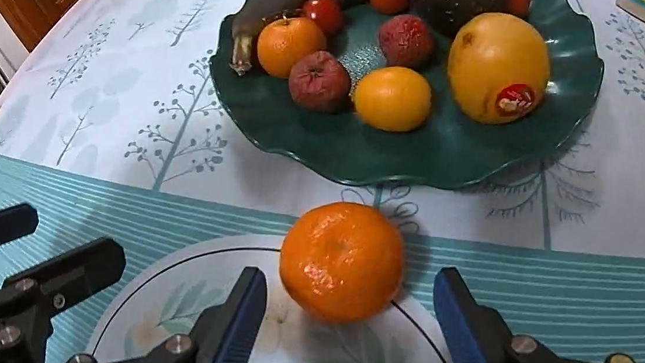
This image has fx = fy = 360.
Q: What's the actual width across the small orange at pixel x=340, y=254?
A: 1.7 inches
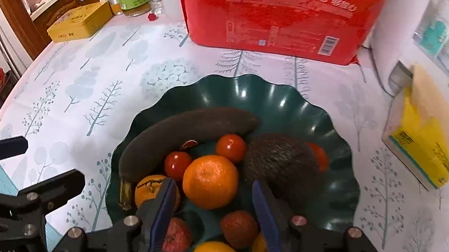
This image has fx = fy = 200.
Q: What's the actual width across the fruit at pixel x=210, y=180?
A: 1.7 inches
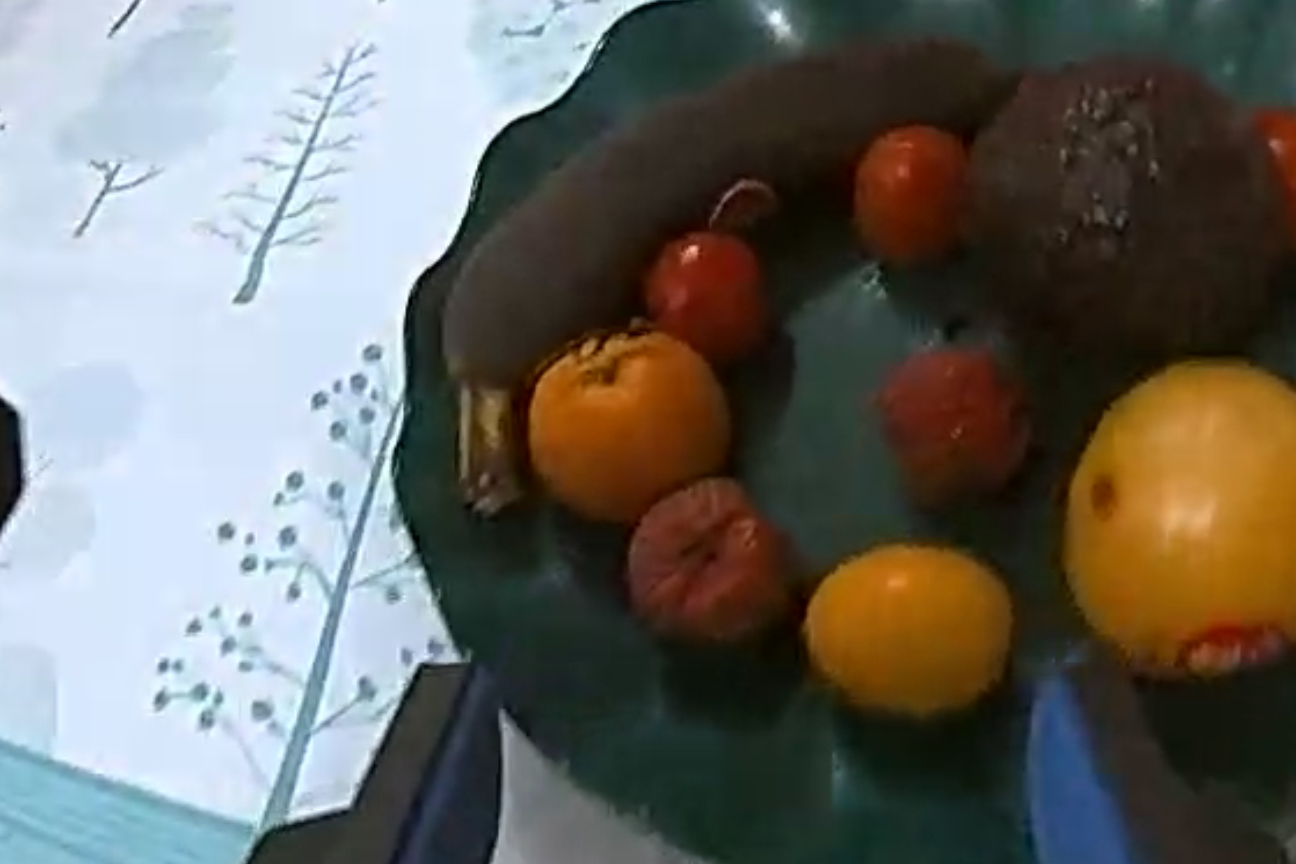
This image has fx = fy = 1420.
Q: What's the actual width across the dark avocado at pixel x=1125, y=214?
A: 2.3 inches
